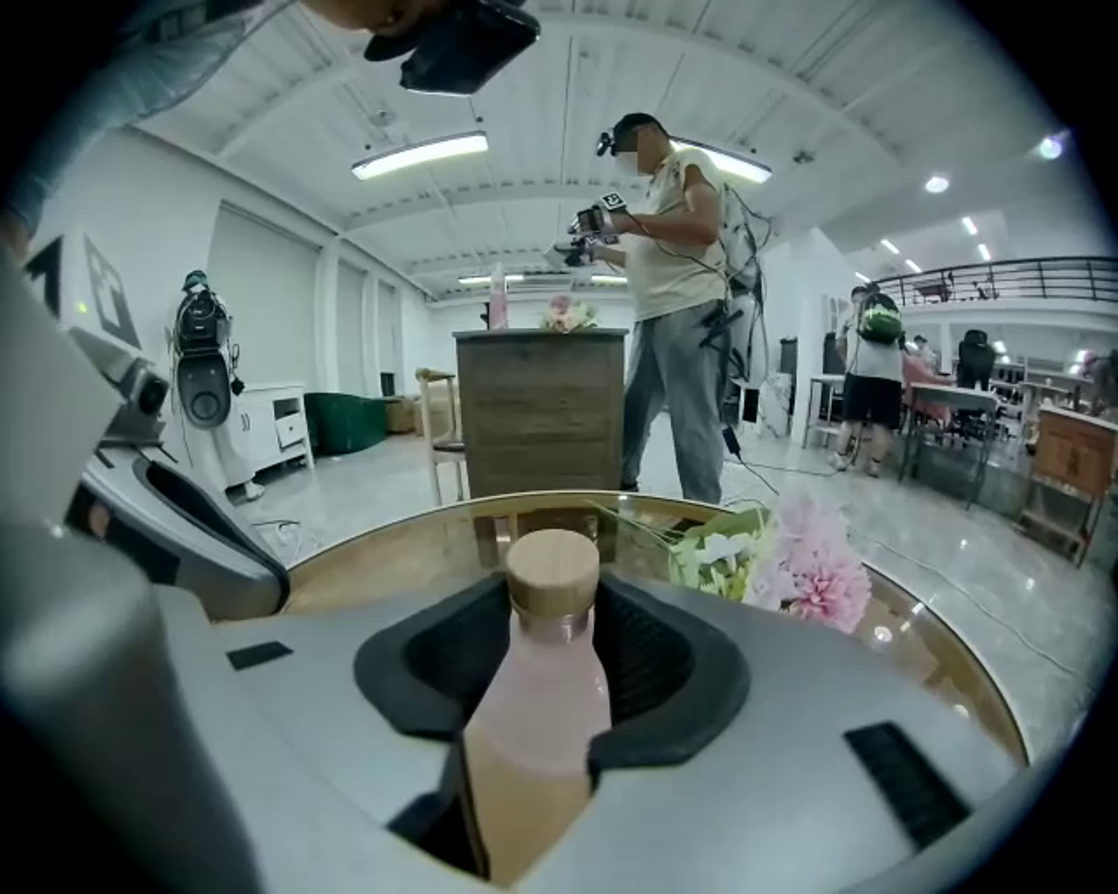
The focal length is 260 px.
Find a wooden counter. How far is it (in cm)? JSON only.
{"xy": [542, 411], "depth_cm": 72.3}
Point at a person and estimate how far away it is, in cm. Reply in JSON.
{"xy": [673, 281], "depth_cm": 73.1}
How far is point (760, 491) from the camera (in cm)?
131.2
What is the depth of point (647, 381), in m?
0.991
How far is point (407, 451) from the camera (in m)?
2.499
